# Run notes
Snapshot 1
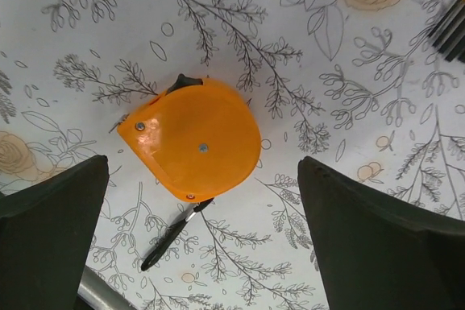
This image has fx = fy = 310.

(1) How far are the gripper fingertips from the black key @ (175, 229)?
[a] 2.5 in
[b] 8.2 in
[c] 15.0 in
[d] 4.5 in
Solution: [a] 2.5 in
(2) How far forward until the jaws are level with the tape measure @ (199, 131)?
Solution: 0.3 in
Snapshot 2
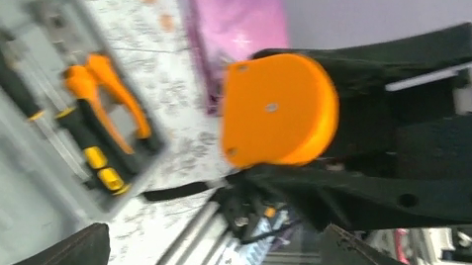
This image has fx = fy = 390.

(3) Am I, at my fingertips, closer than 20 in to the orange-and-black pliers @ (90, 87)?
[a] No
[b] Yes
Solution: [b] Yes
